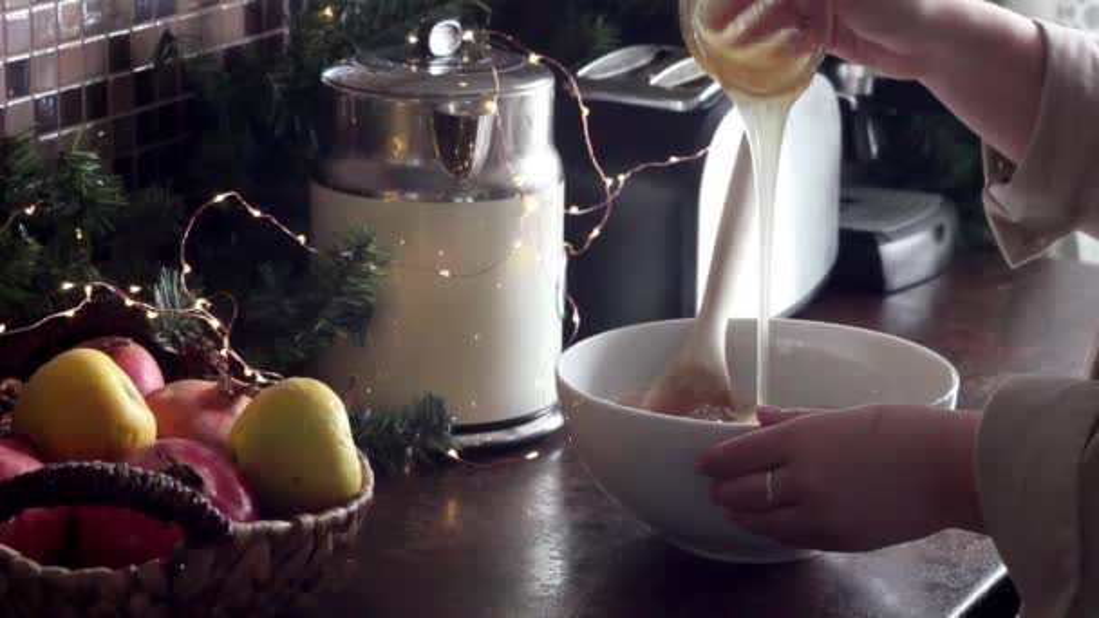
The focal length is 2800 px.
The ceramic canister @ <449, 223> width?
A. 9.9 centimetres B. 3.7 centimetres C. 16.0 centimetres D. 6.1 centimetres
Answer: C. 16.0 centimetres
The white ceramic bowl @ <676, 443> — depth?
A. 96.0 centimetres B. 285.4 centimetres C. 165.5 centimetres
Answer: C. 165.5 centimetres
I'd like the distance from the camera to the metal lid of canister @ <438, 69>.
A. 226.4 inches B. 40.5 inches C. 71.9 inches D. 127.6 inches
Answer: C. 71.9 inches
